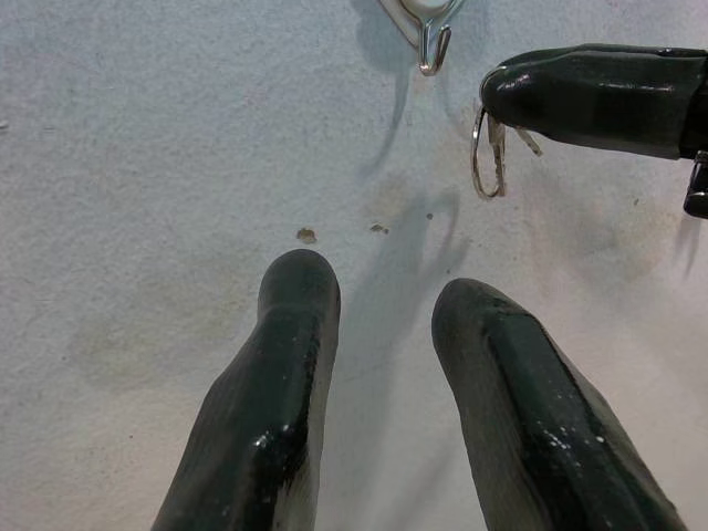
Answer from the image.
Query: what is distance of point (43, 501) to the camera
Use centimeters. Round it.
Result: Around 19 centimeters.
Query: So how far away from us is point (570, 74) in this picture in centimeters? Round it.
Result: Estimated at 15 centimeters.
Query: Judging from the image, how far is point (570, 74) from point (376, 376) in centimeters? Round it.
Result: It's about 17 centimeters.
